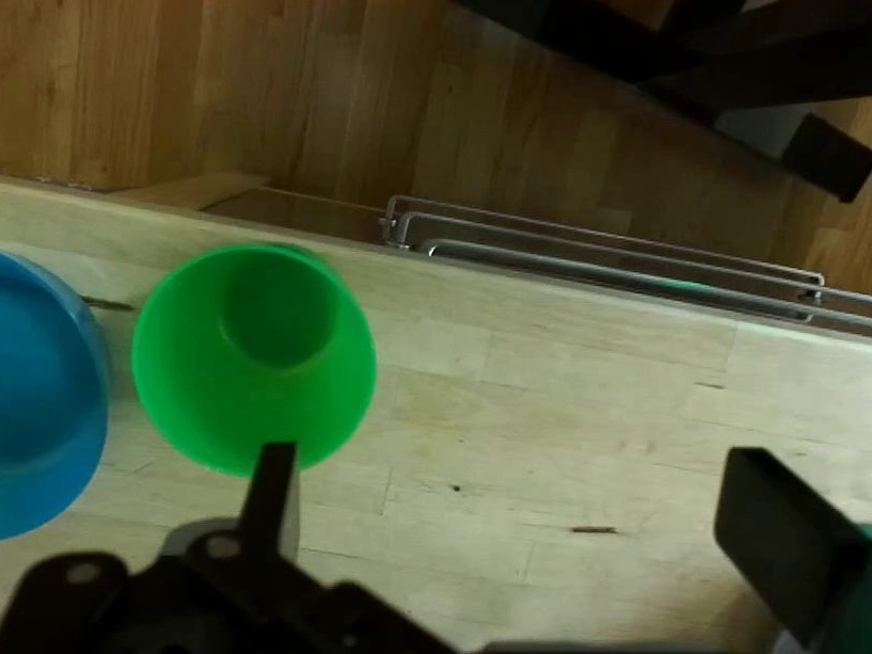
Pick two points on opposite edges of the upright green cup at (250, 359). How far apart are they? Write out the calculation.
Actual size ≈ 7.7 cm
Endpoints: (132, 373), (374, 345)
Size in the image = sqrt((374 - 132)^2 + (373 - 345)^2) = 244 px
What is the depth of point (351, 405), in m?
0.260
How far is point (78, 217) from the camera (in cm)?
31.3
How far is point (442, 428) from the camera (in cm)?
34.0
